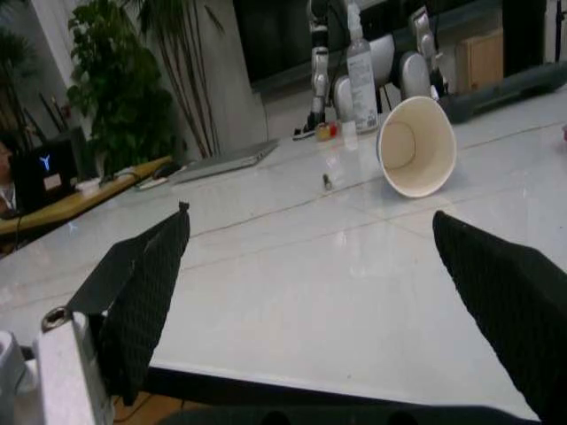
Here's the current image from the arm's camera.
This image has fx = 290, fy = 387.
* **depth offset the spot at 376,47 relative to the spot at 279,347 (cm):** 71.1
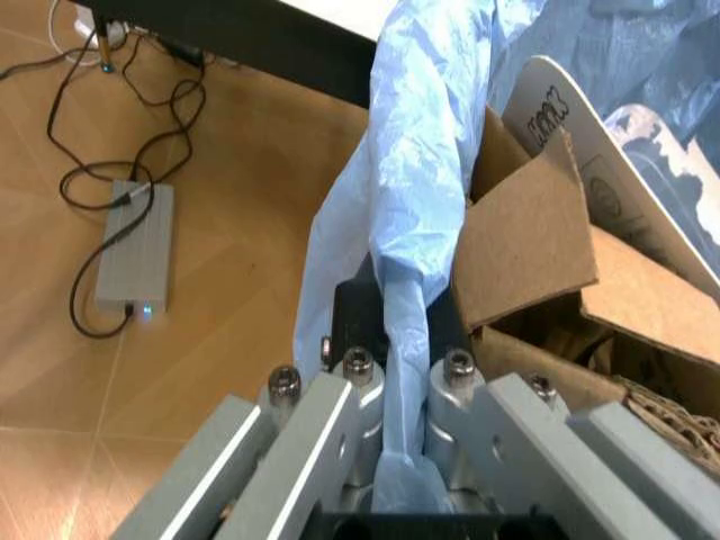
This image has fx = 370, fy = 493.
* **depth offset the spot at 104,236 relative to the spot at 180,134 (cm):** -18.9
